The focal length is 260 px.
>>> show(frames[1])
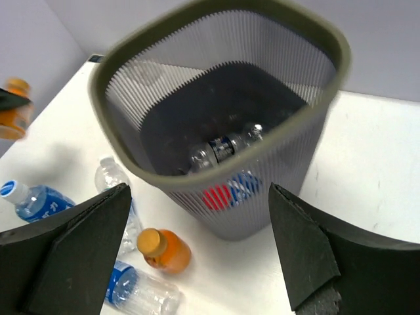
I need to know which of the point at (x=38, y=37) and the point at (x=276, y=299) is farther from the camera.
point at (x=38, y=37)
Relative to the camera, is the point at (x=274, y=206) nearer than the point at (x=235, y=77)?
Yes
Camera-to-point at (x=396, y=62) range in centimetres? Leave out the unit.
48.2
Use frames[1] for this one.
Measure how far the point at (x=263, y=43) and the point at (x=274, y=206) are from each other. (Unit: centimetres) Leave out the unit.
29.4
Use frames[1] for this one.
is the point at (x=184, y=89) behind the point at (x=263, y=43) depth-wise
Yes
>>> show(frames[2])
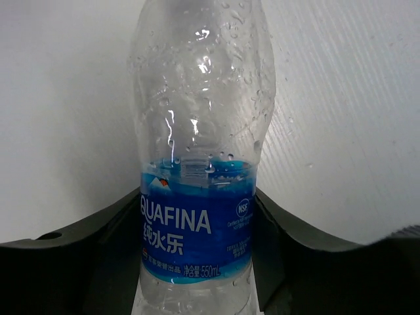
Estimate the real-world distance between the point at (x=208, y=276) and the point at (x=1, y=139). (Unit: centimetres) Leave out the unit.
16.6
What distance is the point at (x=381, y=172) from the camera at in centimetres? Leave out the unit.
18.8
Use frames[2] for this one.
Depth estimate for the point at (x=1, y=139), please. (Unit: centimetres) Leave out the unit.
17.0
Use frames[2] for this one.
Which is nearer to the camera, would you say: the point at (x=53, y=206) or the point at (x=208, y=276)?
point at (x=208, y=276)
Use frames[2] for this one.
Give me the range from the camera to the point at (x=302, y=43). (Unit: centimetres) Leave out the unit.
17.1
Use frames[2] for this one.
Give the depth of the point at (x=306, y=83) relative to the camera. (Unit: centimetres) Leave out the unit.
17.5
